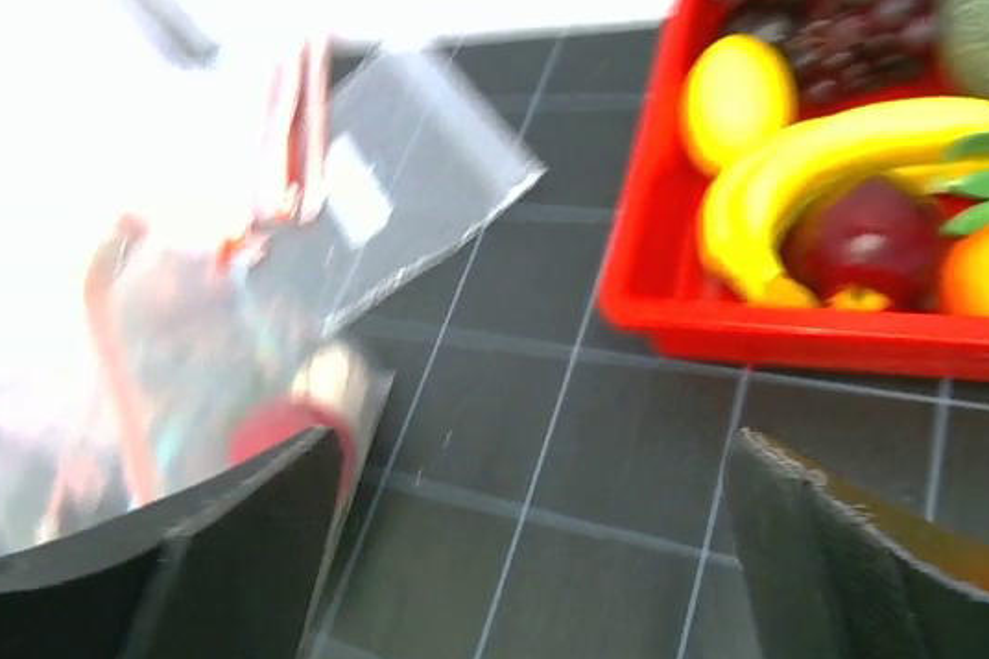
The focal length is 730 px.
Query: Is the gripper positioned left of the yellow lemon?
Result: Yes
Query: Of the banana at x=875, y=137 and the dark red apple, which would the gripper's fingertips have to travel a shorter distance to reach?
Result: The dark red apple
Query: When the yellow lemon is moved to the dark red apple, is the motion up or down in the image?
Result: Down
Query: Would the gripper's fingertips be past the yellow lemon after a 50 centimeters push forward?
Result: Yes
